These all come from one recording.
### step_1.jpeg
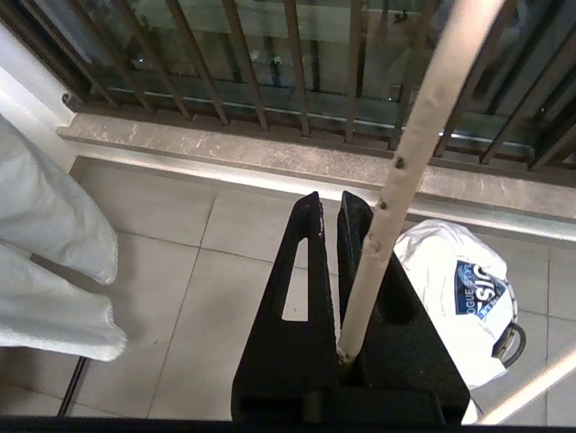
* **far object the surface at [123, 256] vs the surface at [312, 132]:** surface at [123, 256]
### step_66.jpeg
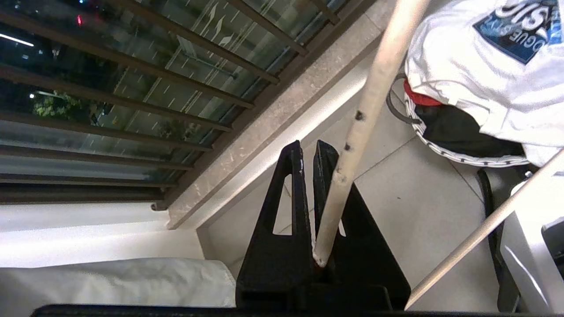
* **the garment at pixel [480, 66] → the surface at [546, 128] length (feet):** 0.5
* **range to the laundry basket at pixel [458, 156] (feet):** 2.1
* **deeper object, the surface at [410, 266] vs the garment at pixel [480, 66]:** surface at [410, 266]
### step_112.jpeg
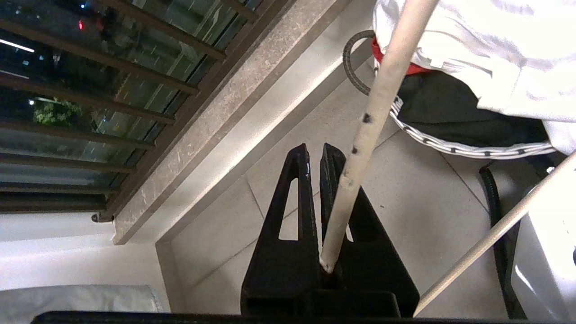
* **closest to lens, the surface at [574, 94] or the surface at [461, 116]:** surface at [574, 94]
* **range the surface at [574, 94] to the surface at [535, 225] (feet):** 0.6
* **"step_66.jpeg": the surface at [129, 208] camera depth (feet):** 4.1
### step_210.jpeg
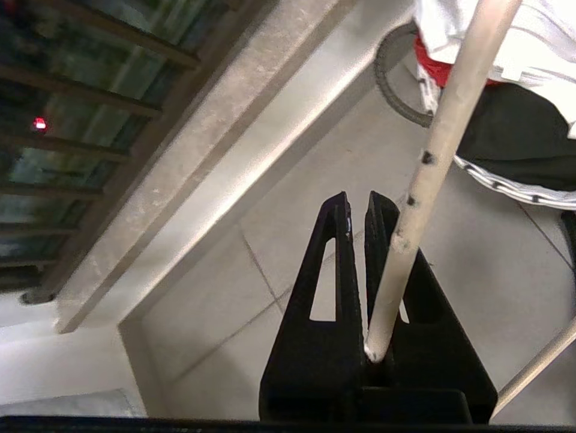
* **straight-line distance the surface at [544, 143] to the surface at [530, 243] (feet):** 1.1
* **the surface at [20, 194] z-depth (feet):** 2.6
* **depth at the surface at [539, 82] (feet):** 1.2
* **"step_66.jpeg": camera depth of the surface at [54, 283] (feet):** 1.8
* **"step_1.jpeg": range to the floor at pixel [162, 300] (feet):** 4.7
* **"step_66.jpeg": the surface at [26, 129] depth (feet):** 2.4
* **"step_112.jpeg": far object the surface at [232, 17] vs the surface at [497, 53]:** surface at [232, 17]
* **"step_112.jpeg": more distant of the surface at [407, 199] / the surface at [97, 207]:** surface at [97, 207]
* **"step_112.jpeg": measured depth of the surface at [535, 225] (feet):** 1.4
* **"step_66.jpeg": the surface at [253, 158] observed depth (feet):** 3.6
